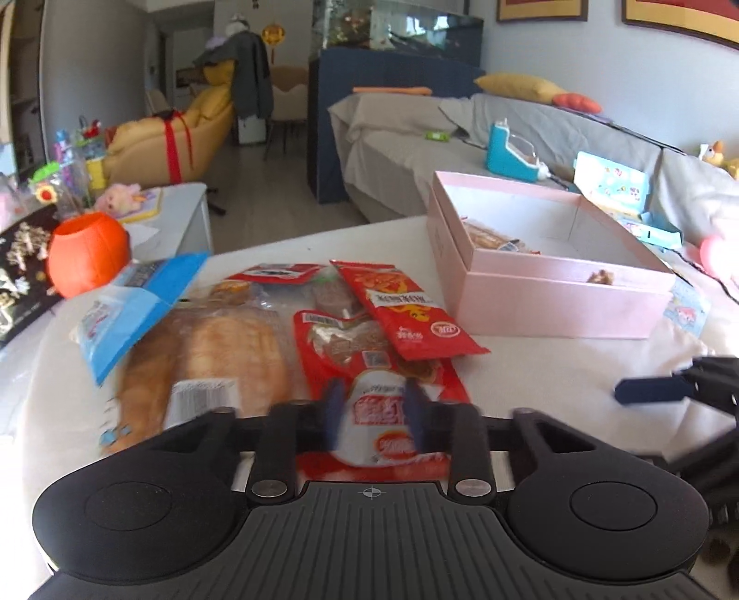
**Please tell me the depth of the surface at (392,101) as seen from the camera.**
Roughly 1.460 metres.

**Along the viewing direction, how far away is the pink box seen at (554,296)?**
Roughly 0.219 metres.

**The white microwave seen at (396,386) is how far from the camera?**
I can't spot any white microwave.

